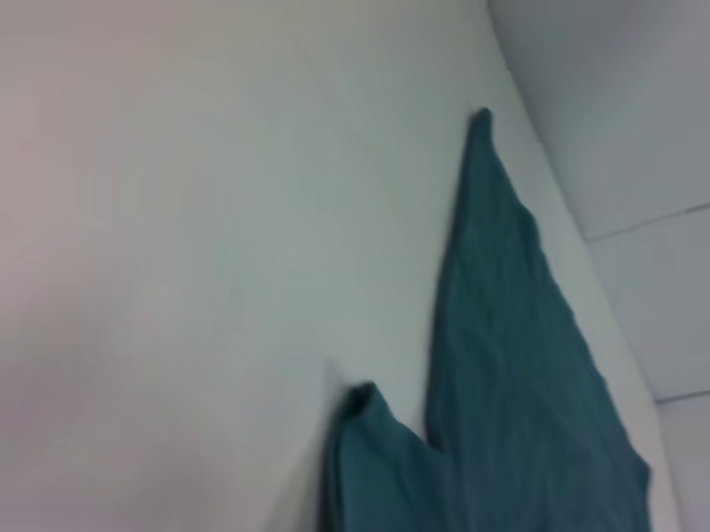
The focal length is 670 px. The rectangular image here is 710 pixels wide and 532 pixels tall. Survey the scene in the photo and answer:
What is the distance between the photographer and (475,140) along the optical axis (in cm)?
59.0

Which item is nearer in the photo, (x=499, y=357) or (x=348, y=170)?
(x=348, y=170)

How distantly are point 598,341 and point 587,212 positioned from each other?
0.228 metres

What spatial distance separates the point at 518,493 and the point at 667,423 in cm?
86.2

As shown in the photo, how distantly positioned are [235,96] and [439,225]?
8.52 inches

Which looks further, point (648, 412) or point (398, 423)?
point (648, 412)

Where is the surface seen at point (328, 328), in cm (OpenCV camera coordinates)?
(-0.8, 2.5, 28.3)

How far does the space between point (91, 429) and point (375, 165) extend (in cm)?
25.2

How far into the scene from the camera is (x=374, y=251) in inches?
13.75

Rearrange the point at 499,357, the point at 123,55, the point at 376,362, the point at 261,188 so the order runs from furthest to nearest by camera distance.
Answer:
the point at 499,357 → the point at 376,362 → the point at 261,188 → the point at 123,55

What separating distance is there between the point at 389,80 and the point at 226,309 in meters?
0.275

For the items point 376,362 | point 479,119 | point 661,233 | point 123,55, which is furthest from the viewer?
point 661,233

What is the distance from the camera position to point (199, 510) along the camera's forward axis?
190 millimetres

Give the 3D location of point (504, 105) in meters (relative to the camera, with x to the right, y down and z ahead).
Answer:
(0.183, -0.193, 0.793)

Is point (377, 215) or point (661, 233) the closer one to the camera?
point (377, 215)

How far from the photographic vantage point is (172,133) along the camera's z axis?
229 millimetres

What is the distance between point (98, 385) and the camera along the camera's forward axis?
0.172m

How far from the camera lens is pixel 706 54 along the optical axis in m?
0.839

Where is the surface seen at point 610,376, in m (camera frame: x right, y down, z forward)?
(0.337, 0.136, 0.873)

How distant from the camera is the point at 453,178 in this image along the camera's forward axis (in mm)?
517

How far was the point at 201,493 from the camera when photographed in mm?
192

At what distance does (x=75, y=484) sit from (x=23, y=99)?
0.099m

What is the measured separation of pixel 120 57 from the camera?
217 mm
